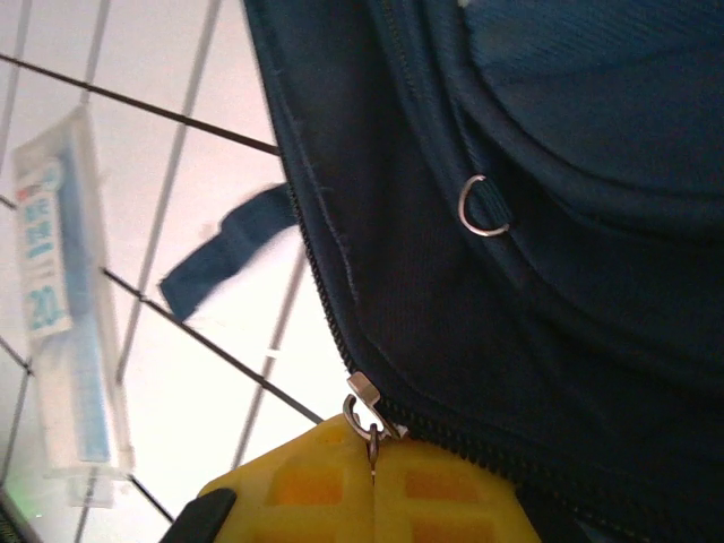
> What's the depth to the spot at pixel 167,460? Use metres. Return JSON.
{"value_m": 0.238}
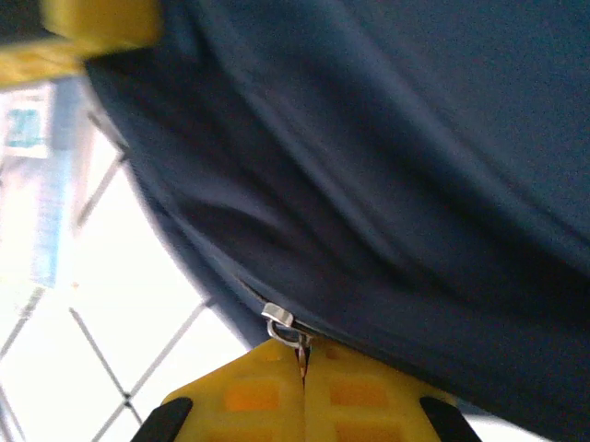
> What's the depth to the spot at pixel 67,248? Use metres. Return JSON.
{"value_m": 0.228}
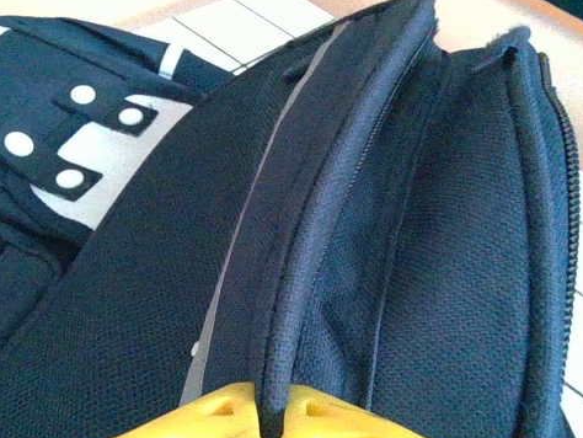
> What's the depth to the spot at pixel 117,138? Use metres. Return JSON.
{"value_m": 0.274}
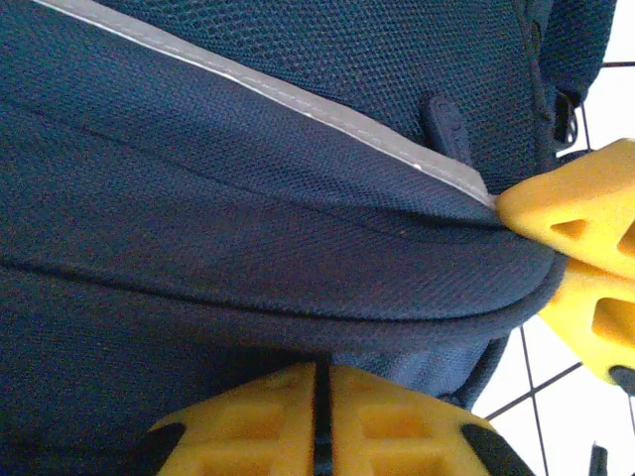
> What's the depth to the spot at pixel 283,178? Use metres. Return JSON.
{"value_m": 0.088}
